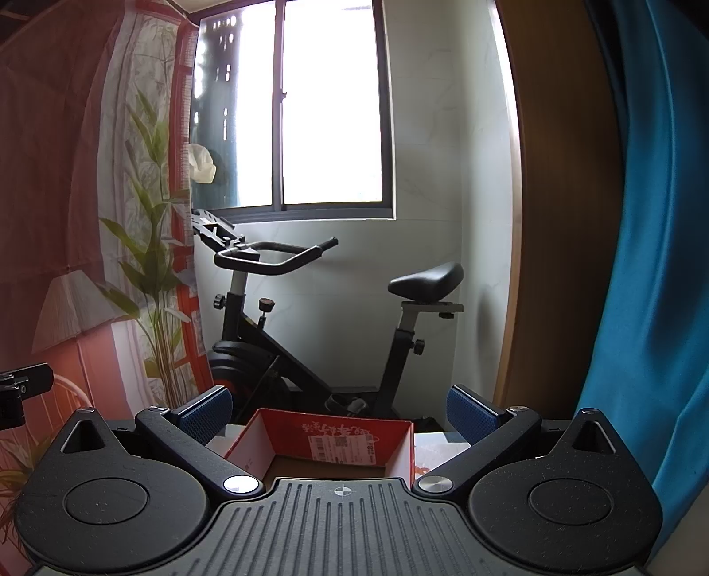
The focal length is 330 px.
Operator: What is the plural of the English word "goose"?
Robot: Geese
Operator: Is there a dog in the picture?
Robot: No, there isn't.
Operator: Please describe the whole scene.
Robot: A black gripper fills the bottom of the view, with an open red box just beyond it. Behind the box, an exercise bike stands by a light wall beneath a bright sliding window. A reddish curtain with a plant print hangs on the left, and a bright blue curtain hangs on the right.
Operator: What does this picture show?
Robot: It shows a robot gripper's view of an open red box, with an exercise bike under a window behind it.
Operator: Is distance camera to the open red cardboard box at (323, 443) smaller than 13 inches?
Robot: no
